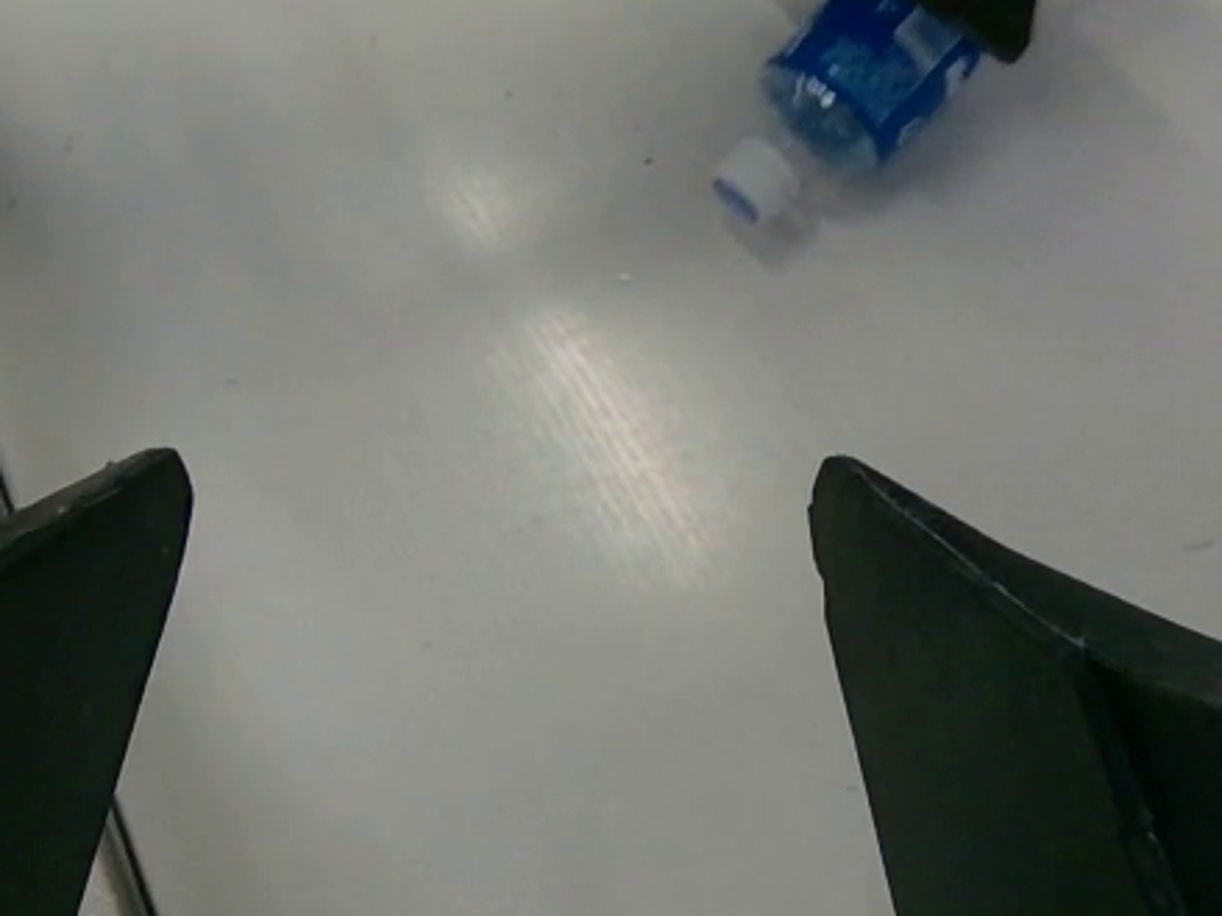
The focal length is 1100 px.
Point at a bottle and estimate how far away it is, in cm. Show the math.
Location: (869, 70)
Endpoints: (775, 56), (887, 160)
Size in pixels = √((887 - 775)² + (160 - 56)²) = 153 px
Actual size ≈ 5.9 cm
Distance = focal length × actual size / size in pixels = 1100 × 5.9 / 153 = 42.4 cm
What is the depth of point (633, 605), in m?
0.415
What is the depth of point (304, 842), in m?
0.408
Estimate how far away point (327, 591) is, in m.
0.439
